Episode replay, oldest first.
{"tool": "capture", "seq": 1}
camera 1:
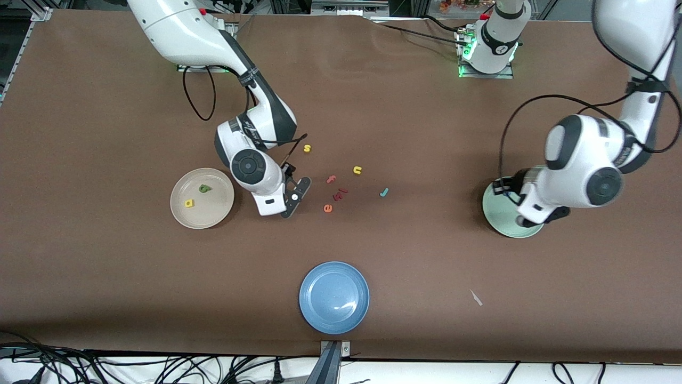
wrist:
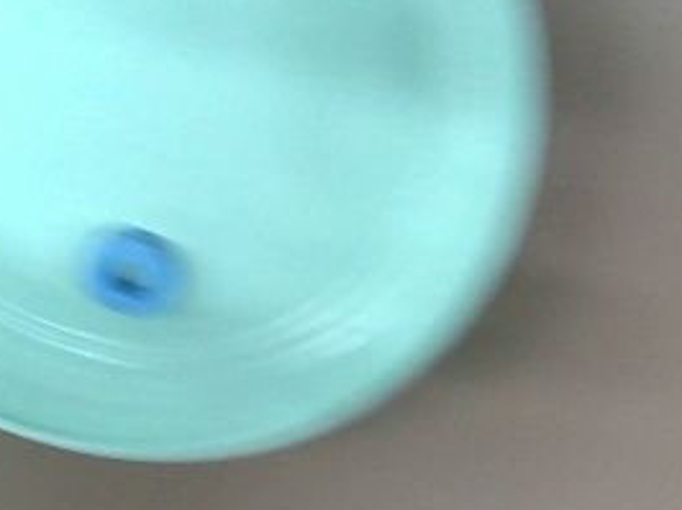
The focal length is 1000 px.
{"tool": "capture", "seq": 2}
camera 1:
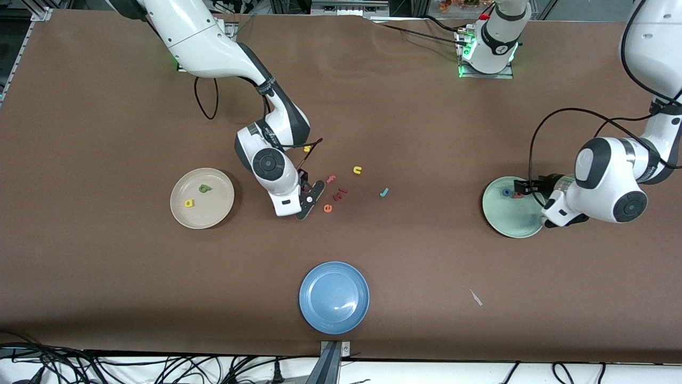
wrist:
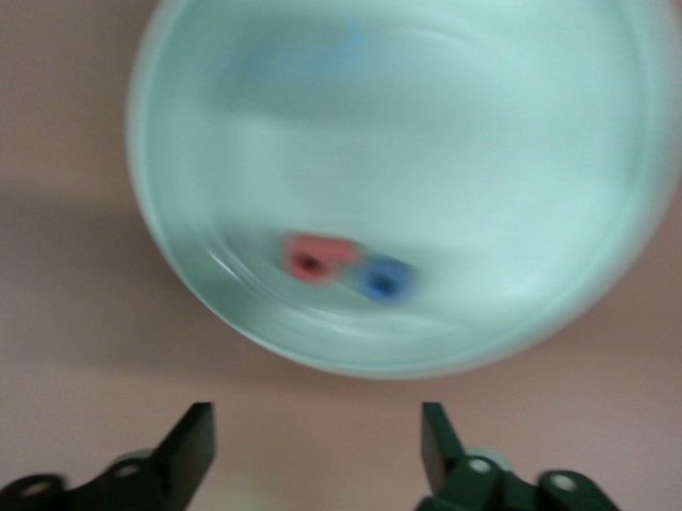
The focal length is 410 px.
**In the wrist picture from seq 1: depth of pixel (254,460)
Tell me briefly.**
30.6 cm.

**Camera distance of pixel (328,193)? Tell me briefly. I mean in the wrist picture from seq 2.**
Looks like 18.1 cm.

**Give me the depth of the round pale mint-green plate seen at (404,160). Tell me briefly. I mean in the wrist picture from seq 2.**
Maybe 17.2 cm.

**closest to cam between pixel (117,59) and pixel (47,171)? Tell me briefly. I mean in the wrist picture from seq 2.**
Pretty sure it's pixel (117,59).

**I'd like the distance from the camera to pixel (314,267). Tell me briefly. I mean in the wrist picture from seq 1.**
Maybe 26.9 cm.

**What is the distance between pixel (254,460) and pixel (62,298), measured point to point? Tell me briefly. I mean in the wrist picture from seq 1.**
Best guess: 7.6 cm.

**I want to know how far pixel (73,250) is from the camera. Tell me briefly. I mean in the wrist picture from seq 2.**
I'd say 20.5 cm.

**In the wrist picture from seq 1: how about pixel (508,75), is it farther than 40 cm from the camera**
No

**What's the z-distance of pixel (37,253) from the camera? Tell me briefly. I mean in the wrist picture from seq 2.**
20.6 cm, roughly.

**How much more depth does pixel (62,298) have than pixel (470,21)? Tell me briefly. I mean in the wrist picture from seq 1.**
5.2 cm farther.

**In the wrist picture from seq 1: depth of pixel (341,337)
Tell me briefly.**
Estimated at 27.0 cm.

